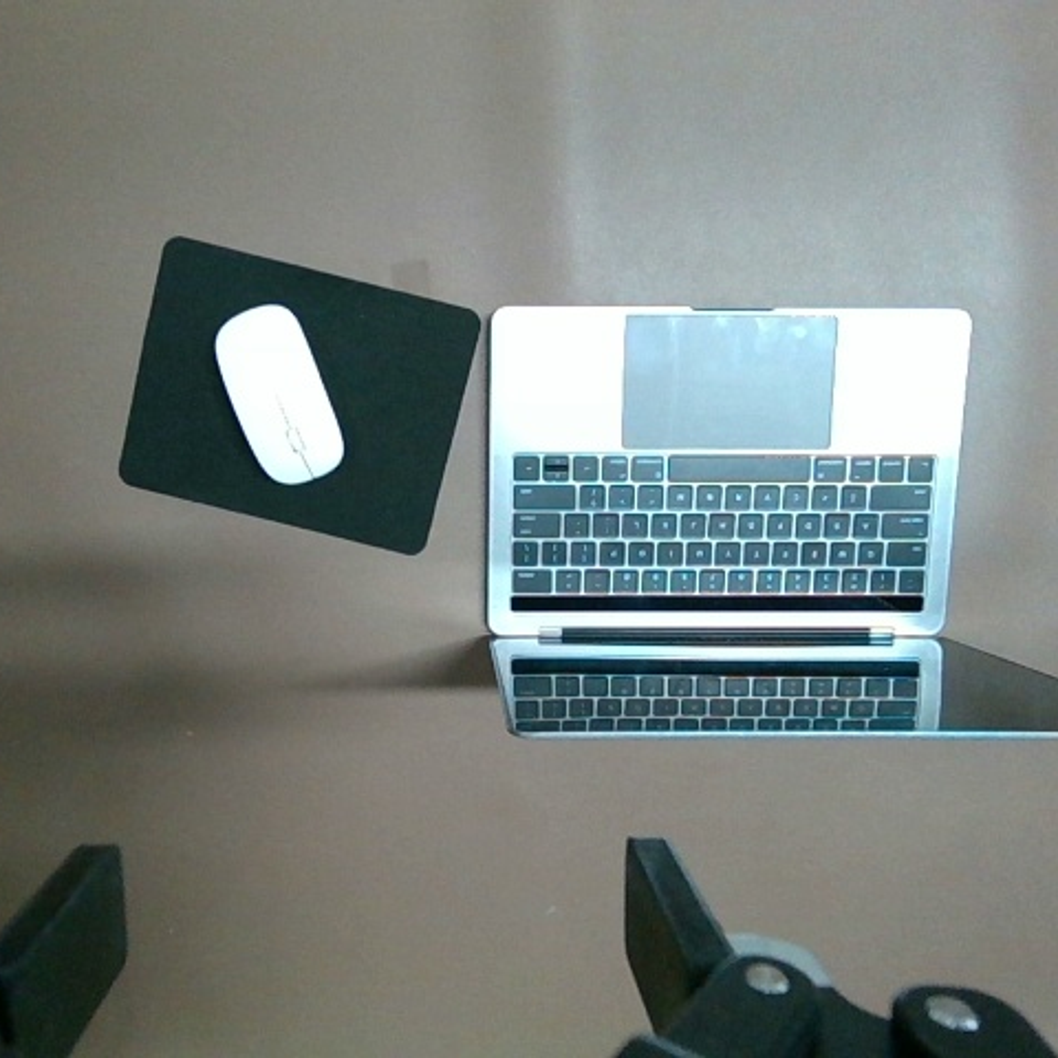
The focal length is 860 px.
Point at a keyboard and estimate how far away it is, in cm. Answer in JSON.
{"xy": [613, 530], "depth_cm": 55.3}
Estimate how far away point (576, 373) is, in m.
0.54
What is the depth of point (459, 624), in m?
0.57
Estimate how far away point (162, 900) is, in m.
0.60
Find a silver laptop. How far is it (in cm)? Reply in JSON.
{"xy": [721, 486], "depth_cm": 55.0}
